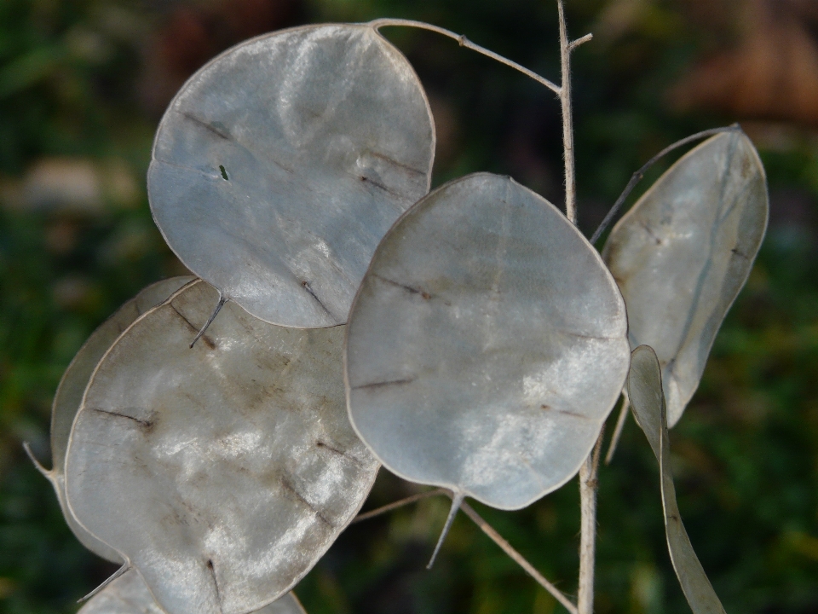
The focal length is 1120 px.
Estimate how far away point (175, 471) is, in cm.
13.9
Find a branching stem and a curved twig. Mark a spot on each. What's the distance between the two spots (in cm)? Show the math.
Branching stem: at (468, 45), depth ≈ 14.1 cm
Curved twig: at (645, 170), depth ≈ 14.4 cm
Gap across the image ≈ 2.8 cm
Depth gap = 14.4 − 14.1 = 0.3 cm
Total distance = √(gap across the image² + depth gap²) = √(2.8² + 0.3²) = 2.8 cm
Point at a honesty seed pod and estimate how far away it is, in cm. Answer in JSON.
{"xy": [486, 344], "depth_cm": 12.8}
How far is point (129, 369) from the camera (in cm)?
13.7
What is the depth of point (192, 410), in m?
0.14
